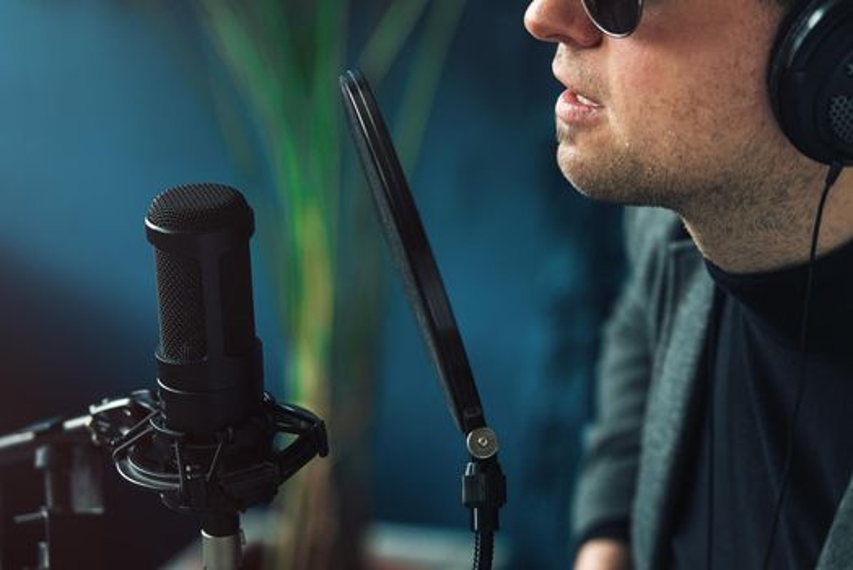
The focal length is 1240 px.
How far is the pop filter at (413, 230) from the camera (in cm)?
75.4
